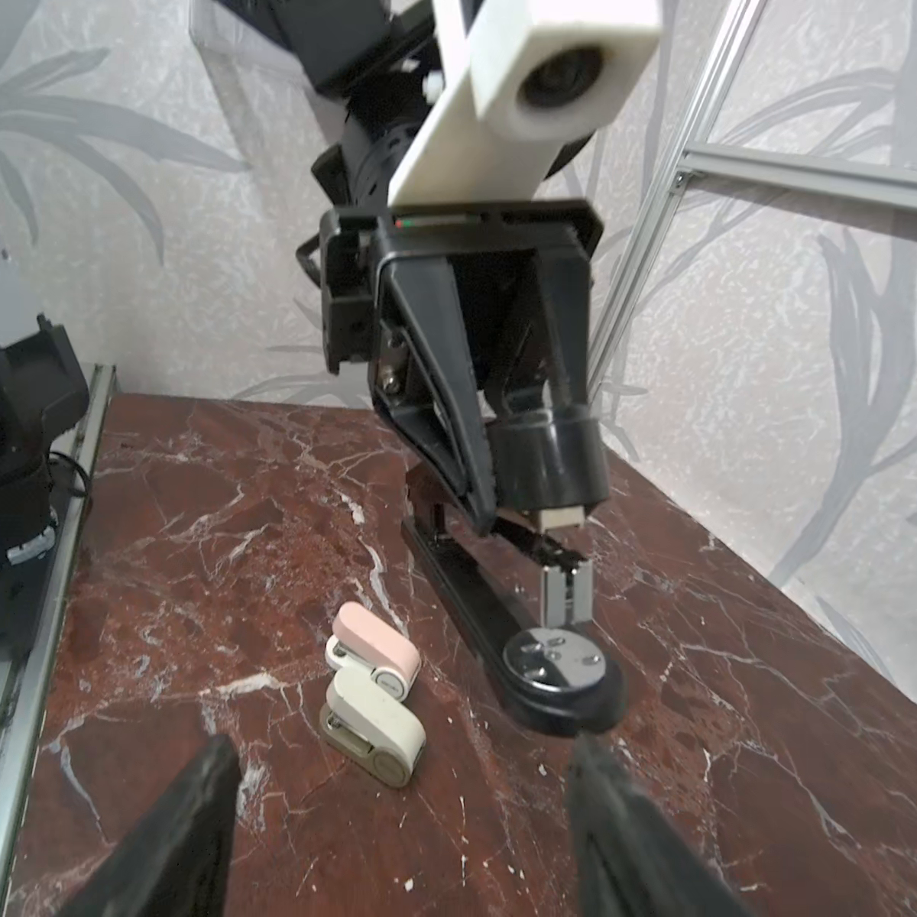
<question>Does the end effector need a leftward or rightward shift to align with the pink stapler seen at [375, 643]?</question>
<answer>left</answer>
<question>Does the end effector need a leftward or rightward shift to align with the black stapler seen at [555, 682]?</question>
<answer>right</answer>
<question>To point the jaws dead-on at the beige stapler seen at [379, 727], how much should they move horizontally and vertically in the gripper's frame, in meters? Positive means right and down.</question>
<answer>[-0.007, 0.173]</answer>
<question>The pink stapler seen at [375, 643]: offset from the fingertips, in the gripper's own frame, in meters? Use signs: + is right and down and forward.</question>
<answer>[-0.011, 0.167, 0.194]</answer>
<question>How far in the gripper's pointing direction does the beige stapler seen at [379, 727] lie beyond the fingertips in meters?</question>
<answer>0.139</answer>
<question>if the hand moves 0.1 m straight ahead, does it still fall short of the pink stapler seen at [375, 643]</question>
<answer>Yes.</answer>
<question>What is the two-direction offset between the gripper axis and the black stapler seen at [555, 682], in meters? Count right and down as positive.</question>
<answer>[0.044, 0.025]</answer>
